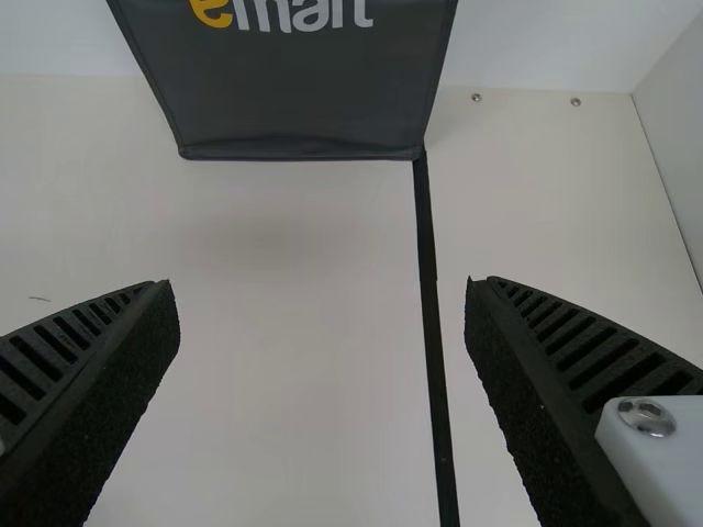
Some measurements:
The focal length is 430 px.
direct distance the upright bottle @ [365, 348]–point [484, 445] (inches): Not in this picture.
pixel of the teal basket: Not found.
